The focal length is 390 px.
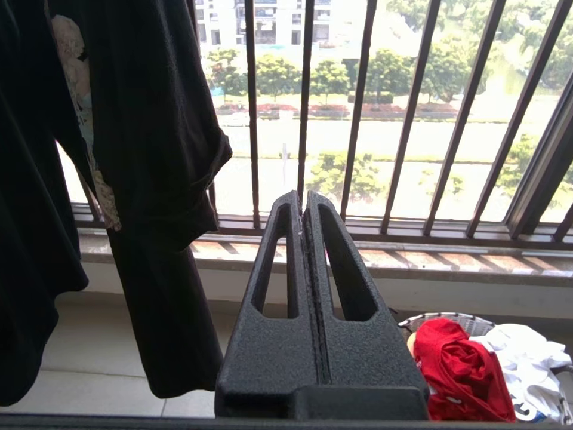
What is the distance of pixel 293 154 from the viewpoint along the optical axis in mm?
1060

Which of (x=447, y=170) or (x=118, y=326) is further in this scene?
(x=118, y=326)

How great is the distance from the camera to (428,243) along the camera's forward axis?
1.166m

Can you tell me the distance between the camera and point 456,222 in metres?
1.191

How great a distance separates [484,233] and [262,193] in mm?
666

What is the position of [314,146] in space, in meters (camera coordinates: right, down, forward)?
(0.071, -0.184, 1.052)

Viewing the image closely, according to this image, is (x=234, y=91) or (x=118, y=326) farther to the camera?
(x=118, y=326)

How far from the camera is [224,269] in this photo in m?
1.158

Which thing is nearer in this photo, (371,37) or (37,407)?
(371,37)

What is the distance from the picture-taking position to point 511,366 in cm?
82.6

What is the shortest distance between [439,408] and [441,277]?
0.466 meters

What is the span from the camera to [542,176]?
1.058 meters

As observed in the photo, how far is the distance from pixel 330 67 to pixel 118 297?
100.0 centimetres

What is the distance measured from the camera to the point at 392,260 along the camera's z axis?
1.142 metres

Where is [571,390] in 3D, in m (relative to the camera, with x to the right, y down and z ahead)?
(0.802, 0.497, 1.126)

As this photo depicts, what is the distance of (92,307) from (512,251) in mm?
1347

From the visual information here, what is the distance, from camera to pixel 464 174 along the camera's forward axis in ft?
3.581
